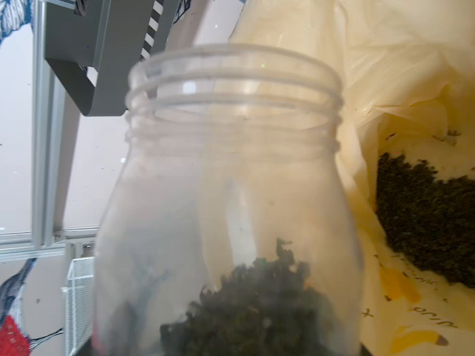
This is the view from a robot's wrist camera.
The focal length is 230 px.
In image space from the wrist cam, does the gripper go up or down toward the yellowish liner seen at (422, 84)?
Up

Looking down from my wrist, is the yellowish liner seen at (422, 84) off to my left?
No

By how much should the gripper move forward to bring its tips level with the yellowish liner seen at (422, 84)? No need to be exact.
Roughly 0.20 m

